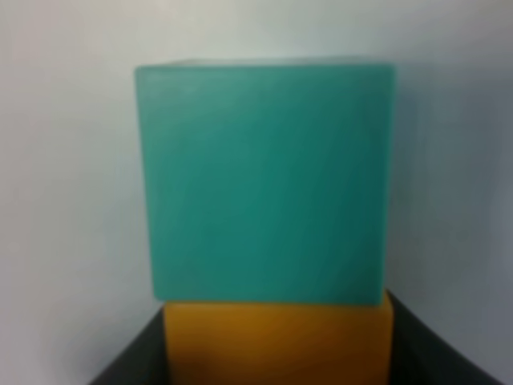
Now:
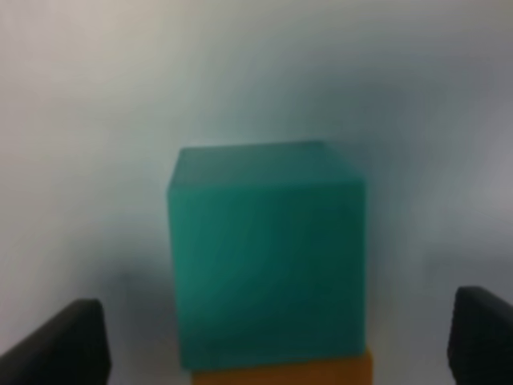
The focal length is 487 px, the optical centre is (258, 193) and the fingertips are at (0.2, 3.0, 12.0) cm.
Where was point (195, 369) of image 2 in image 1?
[167, 299]
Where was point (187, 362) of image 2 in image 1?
[158, 288]
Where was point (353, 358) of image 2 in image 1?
[368, 309]
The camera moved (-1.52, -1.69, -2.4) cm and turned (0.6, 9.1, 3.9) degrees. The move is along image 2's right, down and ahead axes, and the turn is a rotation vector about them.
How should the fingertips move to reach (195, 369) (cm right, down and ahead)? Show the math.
In image 1: (167, 299)
Lens distortion: small
With the camera's turn undone = (167, 299) rotated by (-0.6, -9.1, -3.9) degrees = (92, 318)
Parallax in x = 92 - 195 = -103 px
Pixels from centre = 92 - 258 = -166 px
Depth = (focal length · move right - pixels from centre · move ahead) / parallax = (487 · (-1.52) - (-166) · (-2.4)) / (-103) = (-740.24 - 398.4) / (-103) = -1138.64 / (-103) = 11.1 cm
Right of the camera = (x - centre x) · depth / focal length = (195 - 258) · 11.1 / 487 = -1.4 cm
Down from the camera = (y - centre y) · depth / focal length = (369 - 193) · 11.1 / 487 = 4.0 cm
Offset = (right, down, depth) - fingertips = (-1.4, 4.0, 11.1) - (0.2, 3.0, 12.0) = (-1.6, 1.0, -0.9) cm
Between the fingers? yes
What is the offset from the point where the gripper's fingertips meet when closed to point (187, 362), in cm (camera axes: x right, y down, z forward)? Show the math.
In image 1: (158, 288)
Lens distortion: small
With the camera's turn undone = (158, 288) rotated by (-0.6, -9.1, -3.9) degrees = (81, 307)
Parallax in x = 81 - 187 = -106 px
Pixels from centre = 81 - 258 = -177 px
Depth = (focal length · move right - pixels from centre · move ahead) / parallax = (487 · (-1.52) - (-177) · (-2.4)) / (-106) = (-740.24 - 424.8) / (-106) = -1165.04 / (-106) = 11.0 cm
Right of the camera = (x - centre x) · depth / focal length = (187 - 258) · 11.0 / 487 = -1.6 cm
Down from the camera = (y - centre y) · depth / focal length = (362 - 193) · 11.0 / 487 = 3.8 cm
Offset = (right, down, depth) - fingertips = (-1.6, 3.8, 11.0) - (0.2, 3.0, 12.0) = (-1.8, 0.8, -1.0) cm
Between the fingers? yes
